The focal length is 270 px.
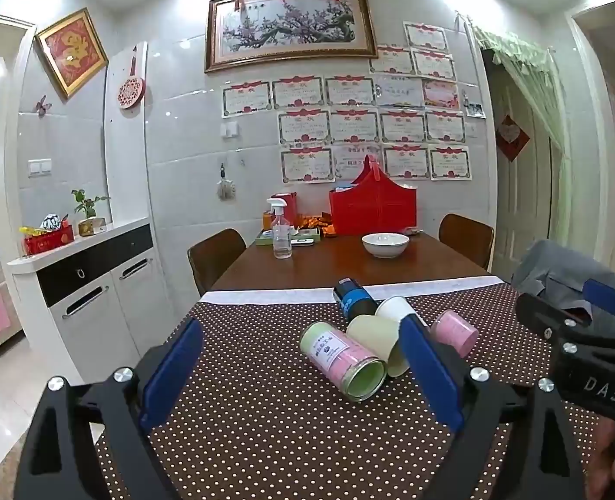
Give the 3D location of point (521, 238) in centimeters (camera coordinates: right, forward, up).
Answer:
(195.5, 186.0, 10.0)

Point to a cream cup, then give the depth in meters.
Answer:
(380, 342), 0.348 meters

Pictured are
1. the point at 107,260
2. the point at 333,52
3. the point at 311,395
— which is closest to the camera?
the point at 311,395

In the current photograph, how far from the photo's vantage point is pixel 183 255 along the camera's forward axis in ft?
5.03

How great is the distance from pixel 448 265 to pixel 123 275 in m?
1.48

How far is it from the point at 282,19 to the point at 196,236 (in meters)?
1.41

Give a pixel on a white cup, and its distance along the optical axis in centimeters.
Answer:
[395, 308], 44.7 centimeters

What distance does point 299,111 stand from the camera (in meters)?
1.29

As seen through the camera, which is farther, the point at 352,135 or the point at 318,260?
the point at 352,135

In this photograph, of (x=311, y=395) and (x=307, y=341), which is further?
(x=307, y=341)

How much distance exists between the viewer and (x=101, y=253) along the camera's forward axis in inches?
39.40

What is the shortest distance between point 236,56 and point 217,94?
0.25 meters

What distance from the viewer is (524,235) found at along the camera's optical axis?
71.75 inches

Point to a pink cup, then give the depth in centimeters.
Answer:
[454,331], 36.9 centimeters

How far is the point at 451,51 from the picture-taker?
112.5 centimetres

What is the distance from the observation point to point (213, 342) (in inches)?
18.67

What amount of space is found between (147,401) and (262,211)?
4.678 feet

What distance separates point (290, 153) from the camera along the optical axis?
4.460ft

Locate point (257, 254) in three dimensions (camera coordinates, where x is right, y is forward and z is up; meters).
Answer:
(-0.202, 1.068, -0.017)

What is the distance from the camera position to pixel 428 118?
1270 millimetres
